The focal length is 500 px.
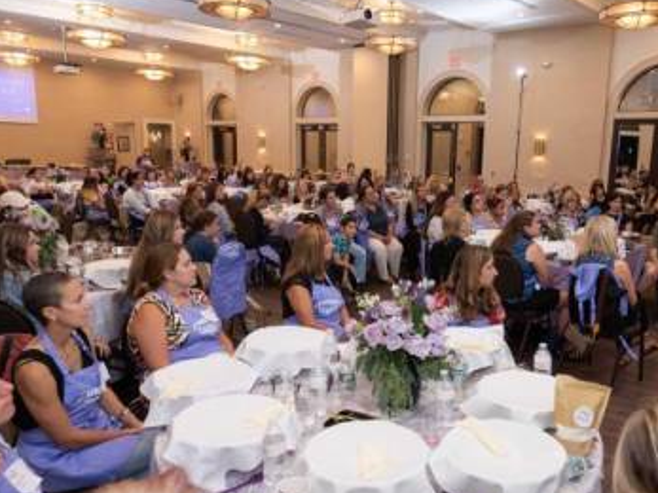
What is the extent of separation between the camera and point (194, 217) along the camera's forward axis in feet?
16.2

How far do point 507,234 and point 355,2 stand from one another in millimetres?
7824

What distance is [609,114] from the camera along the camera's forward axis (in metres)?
9.42

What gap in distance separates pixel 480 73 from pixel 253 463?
11898 mm

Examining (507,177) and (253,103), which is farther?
(253,103)

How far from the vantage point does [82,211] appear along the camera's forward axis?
8.71 metres

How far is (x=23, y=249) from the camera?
10.9 ft

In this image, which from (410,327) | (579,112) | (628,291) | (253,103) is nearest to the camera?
(410,327)

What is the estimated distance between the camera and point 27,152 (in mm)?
18424

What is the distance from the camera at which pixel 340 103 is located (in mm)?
15066

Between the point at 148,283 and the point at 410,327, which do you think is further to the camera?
the point at 148,283

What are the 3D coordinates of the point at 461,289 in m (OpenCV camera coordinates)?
(0.80, 0.24, 2.84)

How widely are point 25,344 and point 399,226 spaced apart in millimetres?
5979

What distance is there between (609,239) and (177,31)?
1310 cm

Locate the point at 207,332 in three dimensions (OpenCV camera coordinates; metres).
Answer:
(-0.61, 0.45, 2.95)

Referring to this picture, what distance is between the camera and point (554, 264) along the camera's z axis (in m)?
4.34

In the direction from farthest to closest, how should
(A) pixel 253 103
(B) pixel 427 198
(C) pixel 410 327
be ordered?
(A) pixel 253 103
(B) pixel 427 198
(C) pixel 410 327

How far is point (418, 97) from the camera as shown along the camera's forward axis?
13.1 m

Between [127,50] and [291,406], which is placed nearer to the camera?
[291,406]

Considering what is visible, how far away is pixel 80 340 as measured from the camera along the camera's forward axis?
255 centimetres

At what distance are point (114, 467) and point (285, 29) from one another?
1131cm

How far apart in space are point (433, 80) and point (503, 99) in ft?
7.63

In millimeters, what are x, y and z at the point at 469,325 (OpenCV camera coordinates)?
(823, 436, 2790)
